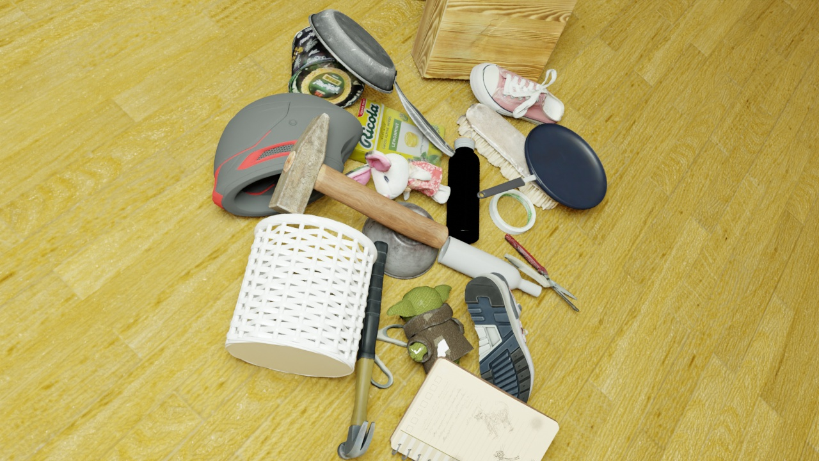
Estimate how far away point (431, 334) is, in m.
0.924
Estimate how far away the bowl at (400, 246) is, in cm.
103.0
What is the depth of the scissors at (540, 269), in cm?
109.7
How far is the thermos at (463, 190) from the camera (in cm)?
111.7
